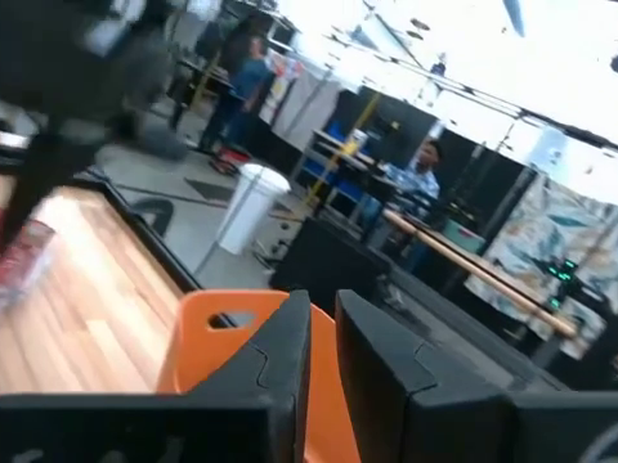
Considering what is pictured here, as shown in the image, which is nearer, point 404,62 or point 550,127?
point 550,127

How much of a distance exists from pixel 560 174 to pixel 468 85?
125.2 centimetres

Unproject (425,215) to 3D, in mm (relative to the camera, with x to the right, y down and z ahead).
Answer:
(851, -118, 3118)

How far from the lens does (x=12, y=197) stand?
210 millimetres

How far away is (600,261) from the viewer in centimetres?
386.0

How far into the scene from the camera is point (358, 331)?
83 mm

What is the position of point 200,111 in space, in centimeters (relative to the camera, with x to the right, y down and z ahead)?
(-120.7, -133.2, 456.4)

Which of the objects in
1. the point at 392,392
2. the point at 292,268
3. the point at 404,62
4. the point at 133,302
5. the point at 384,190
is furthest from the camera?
the point at 404,62

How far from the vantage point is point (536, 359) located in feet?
8.327

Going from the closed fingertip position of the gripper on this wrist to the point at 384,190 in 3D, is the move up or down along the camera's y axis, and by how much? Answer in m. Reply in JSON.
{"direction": "up", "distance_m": 0.307}

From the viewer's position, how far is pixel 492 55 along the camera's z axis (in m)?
4.235

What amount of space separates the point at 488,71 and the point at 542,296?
2559mm

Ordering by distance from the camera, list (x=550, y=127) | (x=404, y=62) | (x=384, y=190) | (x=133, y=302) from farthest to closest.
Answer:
(x=404, y=62) > (x=550, y=127) > (x=384, y=190) > (x=133, y=302)

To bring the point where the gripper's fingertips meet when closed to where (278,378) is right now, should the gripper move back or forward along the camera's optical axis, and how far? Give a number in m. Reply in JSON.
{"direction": "back", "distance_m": 0.047}

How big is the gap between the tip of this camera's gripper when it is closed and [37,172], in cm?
18.3

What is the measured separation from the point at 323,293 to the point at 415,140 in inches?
45.25

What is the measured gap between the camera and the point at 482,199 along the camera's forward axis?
12.695ft

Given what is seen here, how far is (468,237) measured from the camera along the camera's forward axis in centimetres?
298.3

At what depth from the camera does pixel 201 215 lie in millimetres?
3289

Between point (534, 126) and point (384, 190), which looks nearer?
point (384, 190)

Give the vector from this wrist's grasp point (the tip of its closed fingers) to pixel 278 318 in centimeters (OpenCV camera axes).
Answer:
(-1.1, -0.1, -2.3)

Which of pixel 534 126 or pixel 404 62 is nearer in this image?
pixel 534 126

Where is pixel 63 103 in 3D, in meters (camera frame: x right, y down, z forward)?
(-0.094, -0.049, 0.155)

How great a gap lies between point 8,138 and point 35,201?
23.24 inches

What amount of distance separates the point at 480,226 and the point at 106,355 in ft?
9.919

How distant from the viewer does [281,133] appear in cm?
509.2

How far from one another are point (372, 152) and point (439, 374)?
2958 millimetres
